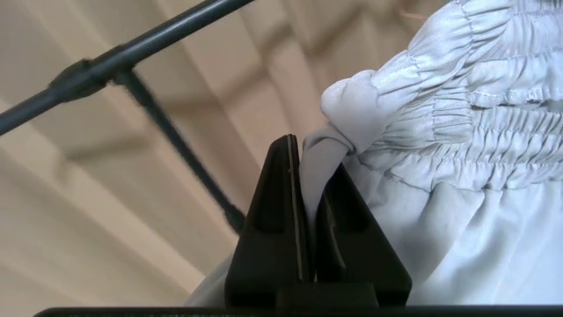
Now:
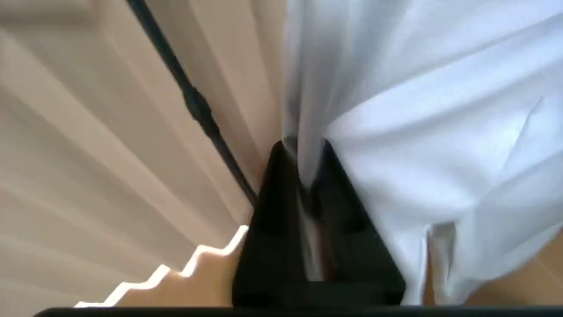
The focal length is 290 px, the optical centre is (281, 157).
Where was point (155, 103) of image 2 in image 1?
[197, 207]
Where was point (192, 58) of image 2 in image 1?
[230, 166]
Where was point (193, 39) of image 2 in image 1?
[231, 149]
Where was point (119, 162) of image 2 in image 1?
[164, 264]
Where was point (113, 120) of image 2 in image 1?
[159, 227]
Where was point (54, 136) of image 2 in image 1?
[109, 244]
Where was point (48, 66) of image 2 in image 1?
[108, 190]
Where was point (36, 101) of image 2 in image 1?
[96, 216]
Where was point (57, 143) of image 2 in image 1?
[111, 249]
